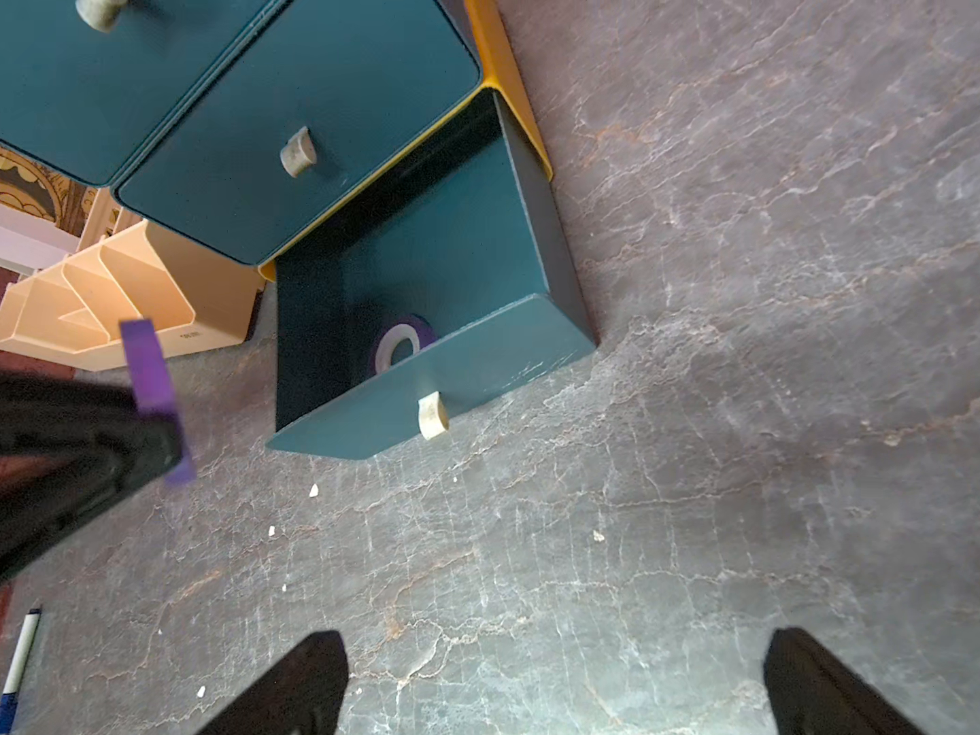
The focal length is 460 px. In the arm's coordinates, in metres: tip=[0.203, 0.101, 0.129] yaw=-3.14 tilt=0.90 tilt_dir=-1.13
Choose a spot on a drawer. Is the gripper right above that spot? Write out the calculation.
Drawer: pixel (359, 71)
Where the gripper would land: (684, 609)
Gap right in the image ≈ -0.103 m
Gap up in the image ≈ 0.217 m
Image right, in the arm's axes = (cos(yaw), sin(yaw)) = (cos(-3.14), sin(-3.14)) = (-1.000, -0.002)
Image up, in the arm's axes = (-sin(yaw), cos(yaw)) = (0.002, -1.000)
Move = gap right × image right + gap up × image up = -0.103 × (-1.000, -0.002) + 0.217 × (0.002, -1.000) = (0.103, -0.217) m
Goal = tip + move = (0.203, 0.101) + (0.103, -0.217) = (0.306, -0.116) m
Length of the move = √(0.103² + (-0.217)²) = 0.240 m
Lined up (within 0.02 m)? 0.240 ≥ 0.02, so no
